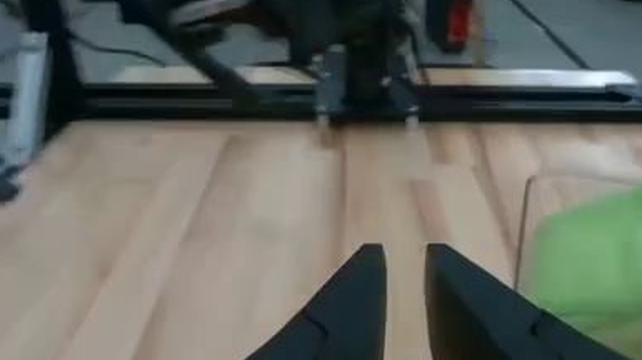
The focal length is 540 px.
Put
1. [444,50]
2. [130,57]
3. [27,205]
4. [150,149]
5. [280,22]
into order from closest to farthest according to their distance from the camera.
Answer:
[280,22] < [27,205] < [150,149] < [130,57] < [444,50]

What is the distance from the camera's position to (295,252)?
45.4 cm

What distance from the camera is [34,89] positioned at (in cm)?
61.3

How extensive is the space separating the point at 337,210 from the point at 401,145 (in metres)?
0.144

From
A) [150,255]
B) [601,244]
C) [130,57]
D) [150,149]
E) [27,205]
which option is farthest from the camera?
[130,57]

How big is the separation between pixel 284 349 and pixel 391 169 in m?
0.505

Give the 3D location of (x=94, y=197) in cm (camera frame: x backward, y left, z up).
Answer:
(-53.1, 21.4, -1.6)

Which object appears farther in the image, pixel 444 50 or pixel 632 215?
pixel 444 50

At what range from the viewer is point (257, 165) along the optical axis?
0.576 m

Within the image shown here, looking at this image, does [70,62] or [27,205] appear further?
[70,62]

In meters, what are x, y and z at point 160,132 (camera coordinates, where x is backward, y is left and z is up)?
(-0.645, 0.185, 0.056)

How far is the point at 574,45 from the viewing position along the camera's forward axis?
324.4 centimetres

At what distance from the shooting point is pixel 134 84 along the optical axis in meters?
0.725

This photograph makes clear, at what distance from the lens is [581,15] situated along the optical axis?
12.303ft

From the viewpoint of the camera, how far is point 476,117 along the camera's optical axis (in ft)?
2.132

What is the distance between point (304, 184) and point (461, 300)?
0.464 m

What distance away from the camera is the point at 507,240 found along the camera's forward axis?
1.503 ft

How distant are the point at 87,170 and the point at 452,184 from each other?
0.374 m

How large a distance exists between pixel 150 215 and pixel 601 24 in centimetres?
393.0

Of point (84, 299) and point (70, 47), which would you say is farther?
point (70, 47)

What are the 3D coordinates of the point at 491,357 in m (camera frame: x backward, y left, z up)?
(-0.068, -0.022, -0.023)

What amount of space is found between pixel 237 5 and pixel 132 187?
0.843 feet

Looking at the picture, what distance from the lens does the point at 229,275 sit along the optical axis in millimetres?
433
